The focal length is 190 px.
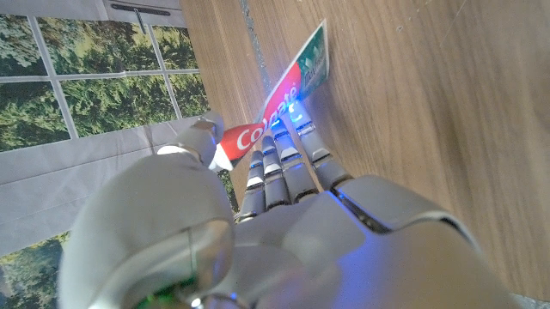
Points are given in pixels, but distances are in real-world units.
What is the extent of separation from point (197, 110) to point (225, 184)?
203 millimetres

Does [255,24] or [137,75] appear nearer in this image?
[255,24]

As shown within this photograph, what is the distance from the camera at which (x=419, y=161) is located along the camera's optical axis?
181mm

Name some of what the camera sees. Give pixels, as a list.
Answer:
- tube [288, 86]

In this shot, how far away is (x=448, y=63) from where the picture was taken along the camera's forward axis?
151 mm

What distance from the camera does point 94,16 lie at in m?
0.424

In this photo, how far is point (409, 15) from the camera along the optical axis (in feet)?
0.533

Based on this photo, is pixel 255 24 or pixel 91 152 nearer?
pixel 255 24

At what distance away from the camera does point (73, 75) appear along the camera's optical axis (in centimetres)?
38.9

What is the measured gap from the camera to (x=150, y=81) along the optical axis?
46.7 cm

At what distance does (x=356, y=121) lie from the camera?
220 millimetres

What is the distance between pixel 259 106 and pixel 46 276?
44.8 cm

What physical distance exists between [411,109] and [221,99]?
1.307 feet

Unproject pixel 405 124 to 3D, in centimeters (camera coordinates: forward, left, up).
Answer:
(18.3, -12.8, 3.0)

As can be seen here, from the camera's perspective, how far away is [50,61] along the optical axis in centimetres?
37.3

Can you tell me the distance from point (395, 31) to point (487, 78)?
7.6cm

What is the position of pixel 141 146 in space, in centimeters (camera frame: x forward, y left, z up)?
(43.3, 29.1, 2.6)

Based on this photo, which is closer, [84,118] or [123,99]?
[84,118]
